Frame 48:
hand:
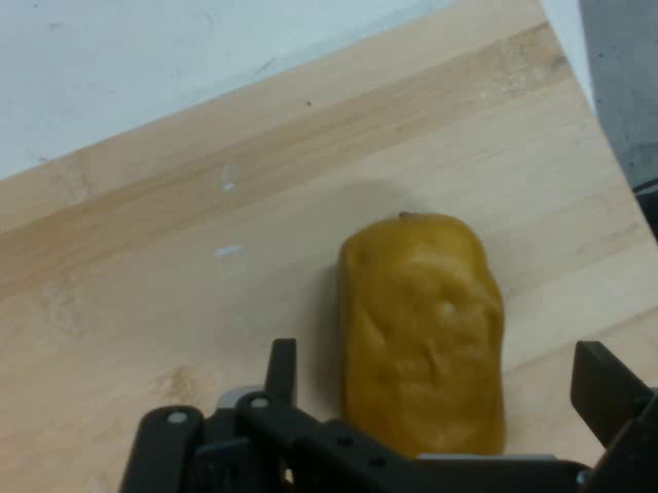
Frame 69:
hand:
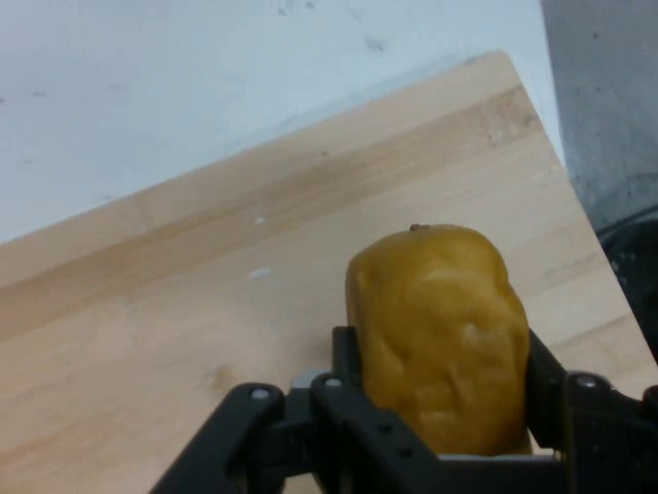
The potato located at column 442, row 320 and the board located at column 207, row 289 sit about 15 centimetres from each other.
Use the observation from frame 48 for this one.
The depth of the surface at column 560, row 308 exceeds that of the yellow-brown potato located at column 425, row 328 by 5 centimetres.
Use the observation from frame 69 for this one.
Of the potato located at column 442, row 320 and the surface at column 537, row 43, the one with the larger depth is the surface at column 537, row 43.
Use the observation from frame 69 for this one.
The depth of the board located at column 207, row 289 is 28 centimetres.
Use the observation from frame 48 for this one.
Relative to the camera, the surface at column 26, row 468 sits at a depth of 22 centimetres.
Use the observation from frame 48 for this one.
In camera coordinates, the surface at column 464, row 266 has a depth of 19 centimetres.
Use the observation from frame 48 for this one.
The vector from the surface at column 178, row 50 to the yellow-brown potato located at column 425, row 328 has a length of 16 centimetres.
